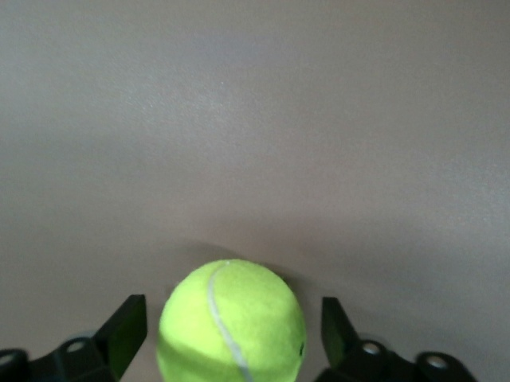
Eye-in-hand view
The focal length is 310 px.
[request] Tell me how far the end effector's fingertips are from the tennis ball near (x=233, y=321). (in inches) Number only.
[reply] 1.8
